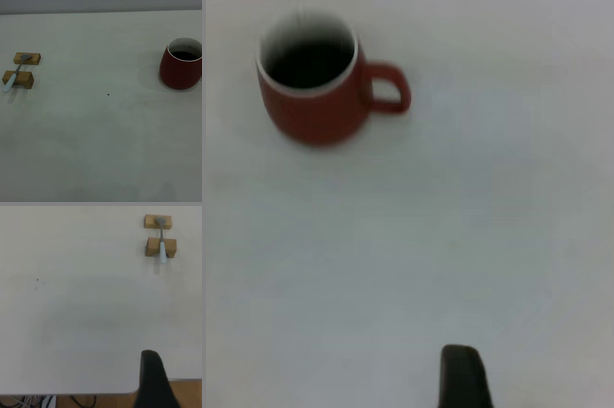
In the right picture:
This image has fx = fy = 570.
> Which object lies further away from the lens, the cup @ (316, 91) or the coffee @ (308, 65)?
The coffee.
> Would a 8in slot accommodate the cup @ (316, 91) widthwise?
Yep.
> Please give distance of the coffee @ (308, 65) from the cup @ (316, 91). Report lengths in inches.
3.3in.
